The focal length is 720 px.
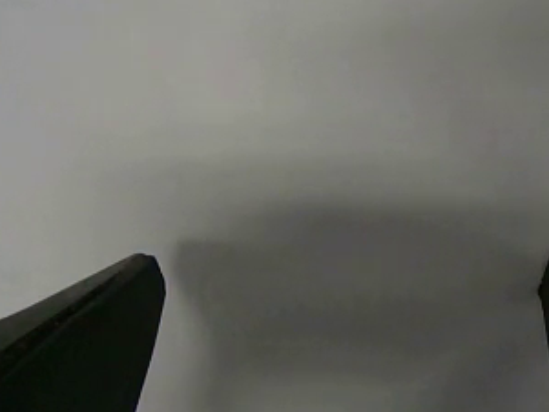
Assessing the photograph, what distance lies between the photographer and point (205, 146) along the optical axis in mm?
155

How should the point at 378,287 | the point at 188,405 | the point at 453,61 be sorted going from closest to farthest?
the point at 453,61 < the point at 378,287 < the point at 188,405

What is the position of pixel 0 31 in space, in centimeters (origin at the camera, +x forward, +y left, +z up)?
(16.0, 5.7, 3.7)

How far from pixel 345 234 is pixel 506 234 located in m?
0.034

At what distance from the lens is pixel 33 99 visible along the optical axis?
0.163 metres

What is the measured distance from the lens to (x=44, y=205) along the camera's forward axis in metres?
0.171

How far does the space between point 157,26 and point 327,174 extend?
1.80 inches

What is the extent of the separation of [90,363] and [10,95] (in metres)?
0.072

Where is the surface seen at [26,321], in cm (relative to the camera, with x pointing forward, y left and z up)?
(11.0, 3.6, -1.7)

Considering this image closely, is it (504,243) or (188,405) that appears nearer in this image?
(504,243)

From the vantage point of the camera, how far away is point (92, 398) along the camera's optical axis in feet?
0.396

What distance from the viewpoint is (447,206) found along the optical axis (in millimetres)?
144

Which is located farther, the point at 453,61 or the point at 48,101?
the point at 48,101

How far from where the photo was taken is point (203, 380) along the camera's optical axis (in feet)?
0.577

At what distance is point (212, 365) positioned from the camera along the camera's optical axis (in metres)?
0.174

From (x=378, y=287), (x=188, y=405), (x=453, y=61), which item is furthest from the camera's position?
(x=188, y=405)

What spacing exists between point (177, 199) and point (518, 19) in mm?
81

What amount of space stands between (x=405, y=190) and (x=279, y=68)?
36 millimetres

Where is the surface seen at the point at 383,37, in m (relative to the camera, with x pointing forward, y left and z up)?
(0.137, -0.021, 0.033)

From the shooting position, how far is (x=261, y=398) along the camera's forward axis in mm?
173

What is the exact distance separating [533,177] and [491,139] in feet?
0.038

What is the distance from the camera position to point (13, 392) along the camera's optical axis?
0.096 meters
